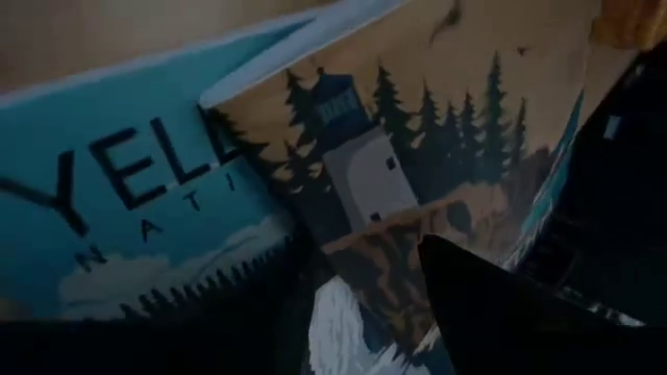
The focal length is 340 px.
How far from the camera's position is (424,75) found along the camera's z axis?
0.382 feet

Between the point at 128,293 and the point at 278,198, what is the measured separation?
0.138 feet

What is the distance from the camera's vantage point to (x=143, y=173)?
2.86 inches

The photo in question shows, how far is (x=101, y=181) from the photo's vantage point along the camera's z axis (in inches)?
2.69

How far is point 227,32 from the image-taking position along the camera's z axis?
7.6 centimetres

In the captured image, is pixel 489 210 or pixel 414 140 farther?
pixel 489 210

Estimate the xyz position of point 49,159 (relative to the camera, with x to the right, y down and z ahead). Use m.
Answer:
(-0.053, -0.006, 0.062)

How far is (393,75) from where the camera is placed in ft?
0.349

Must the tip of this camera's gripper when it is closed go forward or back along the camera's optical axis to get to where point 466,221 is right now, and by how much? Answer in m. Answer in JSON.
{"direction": "forward", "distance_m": 0.048}

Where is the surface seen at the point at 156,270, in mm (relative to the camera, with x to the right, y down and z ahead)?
(-43, 19, 80)

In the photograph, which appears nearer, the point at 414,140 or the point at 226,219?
the point at 226,219

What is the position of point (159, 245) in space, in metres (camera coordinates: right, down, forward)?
(-0.041, 0.013, 0.079)

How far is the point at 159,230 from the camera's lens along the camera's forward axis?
78 mm

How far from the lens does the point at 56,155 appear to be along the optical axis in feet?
0.206

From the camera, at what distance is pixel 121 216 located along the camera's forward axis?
2.84 inches

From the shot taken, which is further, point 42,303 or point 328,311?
point 328,311

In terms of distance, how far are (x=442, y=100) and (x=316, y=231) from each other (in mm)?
70

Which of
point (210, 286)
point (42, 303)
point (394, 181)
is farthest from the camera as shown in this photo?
point (394, 181)

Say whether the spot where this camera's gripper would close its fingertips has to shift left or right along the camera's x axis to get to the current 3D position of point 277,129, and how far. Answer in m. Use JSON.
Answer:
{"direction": "left", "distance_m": 0.025}

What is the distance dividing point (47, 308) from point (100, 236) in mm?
17

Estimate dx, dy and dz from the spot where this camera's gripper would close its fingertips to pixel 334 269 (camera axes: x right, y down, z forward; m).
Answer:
(-0.011, 0.007, 0.002)

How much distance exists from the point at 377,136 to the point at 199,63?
0.184 feet

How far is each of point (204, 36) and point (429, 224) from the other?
105 millimetres

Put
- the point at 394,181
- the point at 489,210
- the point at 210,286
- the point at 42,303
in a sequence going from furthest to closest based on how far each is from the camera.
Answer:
the point at 489,210 > the point at 394,181 > the point at 210,286 > the point at 42,303

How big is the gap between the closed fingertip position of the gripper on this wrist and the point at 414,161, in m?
0.037

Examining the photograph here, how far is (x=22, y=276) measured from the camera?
2.53 inches
